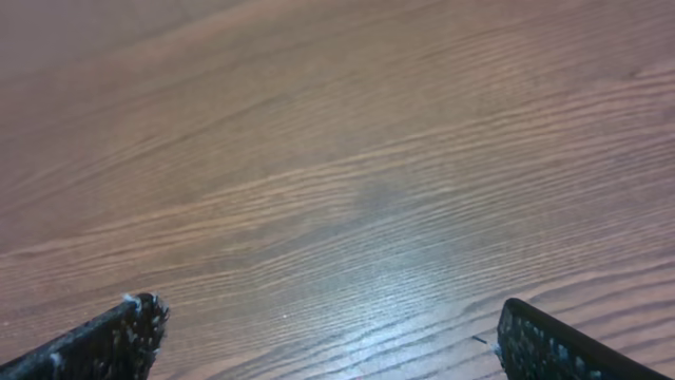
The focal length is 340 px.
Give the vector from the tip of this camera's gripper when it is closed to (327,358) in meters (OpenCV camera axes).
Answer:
(-0.005, 0.091, 0.157)

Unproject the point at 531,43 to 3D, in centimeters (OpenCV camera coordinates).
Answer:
(21.4, -15.8, 37.0)

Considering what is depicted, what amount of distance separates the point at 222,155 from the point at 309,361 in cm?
24.1

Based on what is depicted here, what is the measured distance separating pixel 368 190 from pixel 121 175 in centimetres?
30.4

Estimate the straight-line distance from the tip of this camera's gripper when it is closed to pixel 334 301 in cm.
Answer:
18.6

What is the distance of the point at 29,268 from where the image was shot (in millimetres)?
367

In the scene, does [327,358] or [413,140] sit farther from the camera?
[413,140]

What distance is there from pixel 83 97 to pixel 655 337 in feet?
2.345

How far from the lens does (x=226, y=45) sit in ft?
1.684

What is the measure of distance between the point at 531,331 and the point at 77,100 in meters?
0.658

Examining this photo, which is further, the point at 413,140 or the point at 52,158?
the point at 52,158

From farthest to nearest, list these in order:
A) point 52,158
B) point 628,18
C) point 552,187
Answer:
1. point 52,158
2. point 628,18
3. point 552,187

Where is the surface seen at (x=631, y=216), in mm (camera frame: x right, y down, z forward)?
(223, 21, 255)

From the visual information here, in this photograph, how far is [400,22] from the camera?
44.4 centimetres

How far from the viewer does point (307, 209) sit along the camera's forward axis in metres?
0.324

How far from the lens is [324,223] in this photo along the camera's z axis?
0.312 meters

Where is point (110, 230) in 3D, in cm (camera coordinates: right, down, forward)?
(-24.3, 4.6, 36.8)

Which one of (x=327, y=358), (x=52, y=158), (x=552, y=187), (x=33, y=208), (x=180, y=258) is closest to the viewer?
(x=327, y=358)

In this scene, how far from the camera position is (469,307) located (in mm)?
248

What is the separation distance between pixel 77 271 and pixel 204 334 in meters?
0.173

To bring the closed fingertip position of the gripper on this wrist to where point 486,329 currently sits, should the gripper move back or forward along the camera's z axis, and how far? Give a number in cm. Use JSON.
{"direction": "forward", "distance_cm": 14.3}

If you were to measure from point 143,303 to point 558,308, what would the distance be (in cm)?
25.8

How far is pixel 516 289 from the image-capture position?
24.7 centimetres

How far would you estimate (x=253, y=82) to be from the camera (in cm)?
44.8

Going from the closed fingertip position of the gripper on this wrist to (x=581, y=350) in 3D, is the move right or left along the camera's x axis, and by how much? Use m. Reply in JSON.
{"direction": "right", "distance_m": 0.049}

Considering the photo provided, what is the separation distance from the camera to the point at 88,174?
1.403 ft

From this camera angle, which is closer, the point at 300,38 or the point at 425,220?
the point at 425,220
